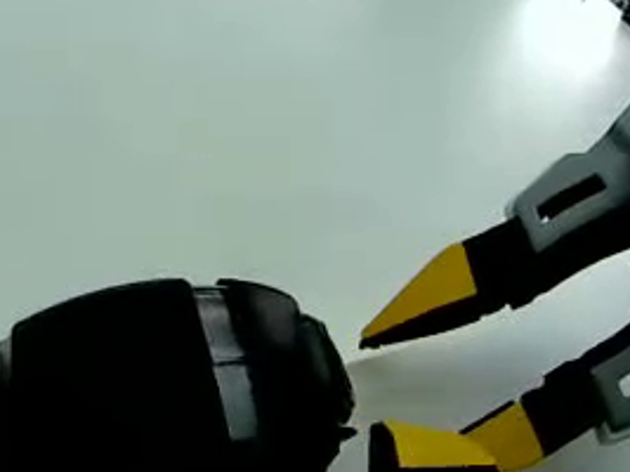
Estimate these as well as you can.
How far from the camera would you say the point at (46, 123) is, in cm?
The camera is 21.5 cm from the point at (46, 123).

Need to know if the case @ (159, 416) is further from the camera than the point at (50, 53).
no

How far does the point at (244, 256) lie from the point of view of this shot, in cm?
21.0 cm.

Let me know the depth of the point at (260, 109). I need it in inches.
10.9 in, roughly.

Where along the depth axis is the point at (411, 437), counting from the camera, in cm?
Roughly 10.5 cm.

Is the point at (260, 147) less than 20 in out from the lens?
yes

